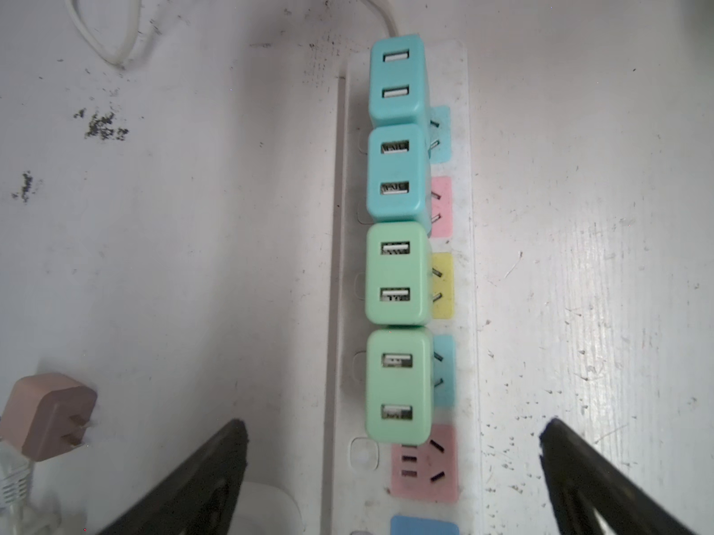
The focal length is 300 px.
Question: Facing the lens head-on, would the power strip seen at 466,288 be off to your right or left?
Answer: left

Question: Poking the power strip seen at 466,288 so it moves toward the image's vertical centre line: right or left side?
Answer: right

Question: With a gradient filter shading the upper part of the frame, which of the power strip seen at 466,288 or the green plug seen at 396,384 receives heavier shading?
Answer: the power strip

